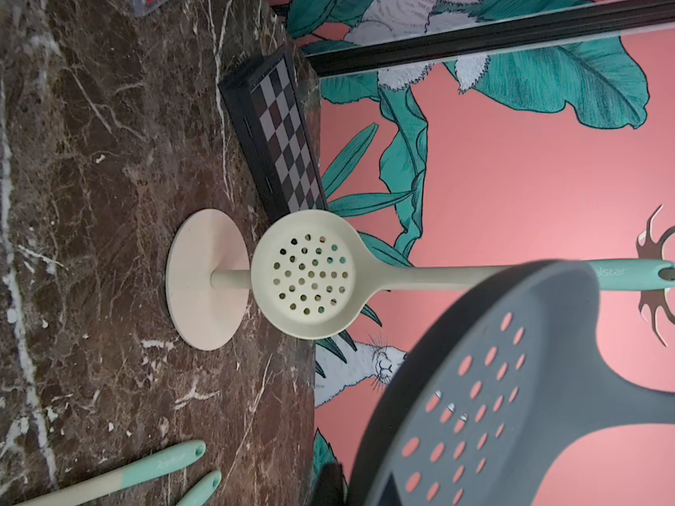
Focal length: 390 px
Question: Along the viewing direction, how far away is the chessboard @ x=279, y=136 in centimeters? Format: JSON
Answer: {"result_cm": 49.8}

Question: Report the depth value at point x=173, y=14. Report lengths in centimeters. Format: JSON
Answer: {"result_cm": 37.5}

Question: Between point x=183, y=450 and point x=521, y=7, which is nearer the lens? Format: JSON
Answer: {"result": "point x=183, y=450"}

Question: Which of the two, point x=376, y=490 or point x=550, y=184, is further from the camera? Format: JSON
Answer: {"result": "point x=550, y=184"}

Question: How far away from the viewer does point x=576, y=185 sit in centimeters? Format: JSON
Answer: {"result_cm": 64.0}

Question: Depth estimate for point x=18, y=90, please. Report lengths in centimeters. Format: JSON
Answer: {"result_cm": 24.6}

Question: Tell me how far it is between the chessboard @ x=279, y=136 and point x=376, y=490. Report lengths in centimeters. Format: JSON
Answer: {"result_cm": 46.5}

